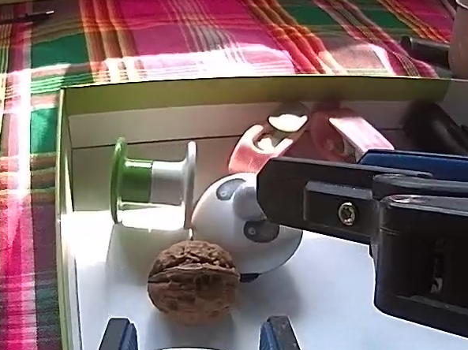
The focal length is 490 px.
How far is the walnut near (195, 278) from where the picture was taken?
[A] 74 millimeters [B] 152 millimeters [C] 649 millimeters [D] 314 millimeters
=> [B]
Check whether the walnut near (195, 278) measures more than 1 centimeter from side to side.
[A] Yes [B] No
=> [A]
